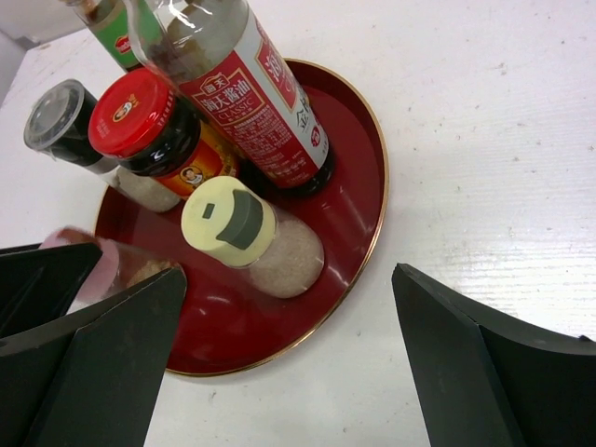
Q1. Range to point (413, 314) in cm? Roughly is fine. Say it as you would aloud.
A1. twelve centimetres

Q2. Does the gap between the lens and point (131, 304) exceed 20 centimetres?
A2. no

Q3. How far apart are point (131, 304) and point (413, 314) in real space, point to point in cm? Roughly is fine. Say it as you would aloud.
A3. nine centimetres

Q4. Which is nearer to the camera, would you say: point (110, 147) or point (237, 298)?
A4. point (110, 147)

Q5. quick check: point (341, 118) or point (400, 347) closer to cam?
A5. point (400, 347)

Q6. How far is point (47, 387) from where the picture was taken in cm? Roughly is fine. Say it as you would aloud.
A6. seven centimetres

Q7. How much distance lies between point (110, 147) and point (400, 347), point to point in cm? Roughly is fine. Say it as you would aloud.
A7. twenty-three centimetres

